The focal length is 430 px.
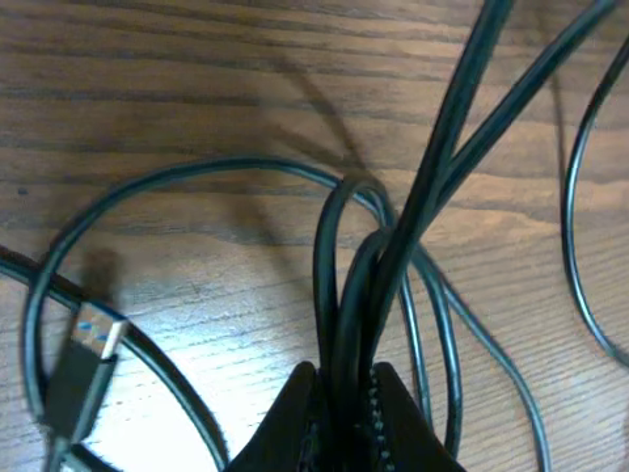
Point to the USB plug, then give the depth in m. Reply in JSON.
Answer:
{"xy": [89, 354], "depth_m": 0.134}

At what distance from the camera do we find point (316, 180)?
152mm

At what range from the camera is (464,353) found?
184mm

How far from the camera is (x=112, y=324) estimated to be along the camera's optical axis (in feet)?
0.44

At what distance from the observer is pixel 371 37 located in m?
0.15

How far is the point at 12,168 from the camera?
12.5 cm

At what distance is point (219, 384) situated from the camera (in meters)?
0.15

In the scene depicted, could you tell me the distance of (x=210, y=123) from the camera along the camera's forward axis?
140 millimetres

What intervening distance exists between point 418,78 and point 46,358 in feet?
0.52

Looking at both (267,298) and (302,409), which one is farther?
(267,298)

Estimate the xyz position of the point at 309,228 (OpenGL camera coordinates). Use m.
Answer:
(-0.001, 0.003, -0.154)

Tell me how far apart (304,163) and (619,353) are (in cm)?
20.3

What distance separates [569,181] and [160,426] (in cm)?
19.8

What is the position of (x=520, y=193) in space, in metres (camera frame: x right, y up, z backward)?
(0.093, 0.019, -0.184)

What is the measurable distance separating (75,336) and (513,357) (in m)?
0.18

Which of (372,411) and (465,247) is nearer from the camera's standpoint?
(372,411)

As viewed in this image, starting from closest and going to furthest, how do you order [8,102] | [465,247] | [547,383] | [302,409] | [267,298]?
1. [302,409]
2. [8,102]
3. [267,298]
4. [465,247]
5. [547,383]

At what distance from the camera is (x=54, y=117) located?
0.13m
